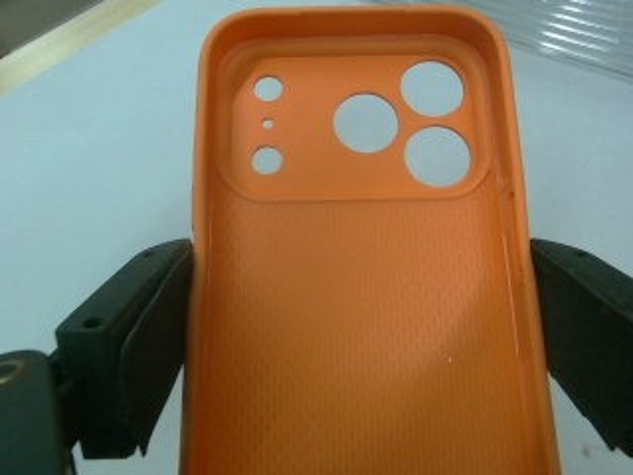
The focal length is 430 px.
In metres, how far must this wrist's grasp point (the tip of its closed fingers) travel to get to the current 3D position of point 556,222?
0.120

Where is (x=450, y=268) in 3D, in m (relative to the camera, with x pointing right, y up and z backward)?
(0.028, -0.007, -0.091)

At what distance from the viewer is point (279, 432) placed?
0.279 ft

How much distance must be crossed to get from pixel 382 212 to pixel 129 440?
63 millimetres

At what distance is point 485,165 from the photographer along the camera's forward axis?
0.095 m

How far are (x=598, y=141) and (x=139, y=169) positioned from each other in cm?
23.9

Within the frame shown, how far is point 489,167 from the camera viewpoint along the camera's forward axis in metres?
0.094

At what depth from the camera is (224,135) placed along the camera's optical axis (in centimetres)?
9.8

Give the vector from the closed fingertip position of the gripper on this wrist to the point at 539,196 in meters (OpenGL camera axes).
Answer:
(0.091, 0.026, -0.081)

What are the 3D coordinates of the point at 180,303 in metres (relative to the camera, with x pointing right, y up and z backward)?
(-0.026, -0.013, -0.083)

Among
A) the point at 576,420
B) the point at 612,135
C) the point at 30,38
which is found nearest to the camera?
the point at 576,420

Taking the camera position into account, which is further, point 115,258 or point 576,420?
point 115,258

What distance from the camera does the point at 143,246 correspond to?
0.688 feet

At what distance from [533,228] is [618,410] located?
0.449 feet

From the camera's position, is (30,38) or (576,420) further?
(30,38)

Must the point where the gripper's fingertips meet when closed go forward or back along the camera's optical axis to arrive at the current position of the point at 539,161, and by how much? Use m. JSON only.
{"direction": "forward", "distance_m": 0.092}

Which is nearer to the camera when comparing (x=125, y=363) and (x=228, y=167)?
(x=125, y=363)

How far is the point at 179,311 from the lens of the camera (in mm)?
82

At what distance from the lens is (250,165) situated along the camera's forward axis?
97 mm

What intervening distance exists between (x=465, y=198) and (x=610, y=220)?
12.9 centimetres

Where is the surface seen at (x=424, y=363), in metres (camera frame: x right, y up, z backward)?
(0.022, -0.026, -0.087)

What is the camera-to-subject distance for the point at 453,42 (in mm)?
99

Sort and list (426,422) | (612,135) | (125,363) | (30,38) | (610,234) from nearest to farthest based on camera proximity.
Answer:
(125,363)
(426,422)
(610,234)
(612,135)
(30,38)

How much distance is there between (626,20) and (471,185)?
0.251 metres

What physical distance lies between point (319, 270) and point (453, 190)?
35 millimetres

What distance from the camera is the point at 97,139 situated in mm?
260

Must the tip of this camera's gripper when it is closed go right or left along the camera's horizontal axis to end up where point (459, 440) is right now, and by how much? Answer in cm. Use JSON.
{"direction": "right", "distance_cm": 1.8}
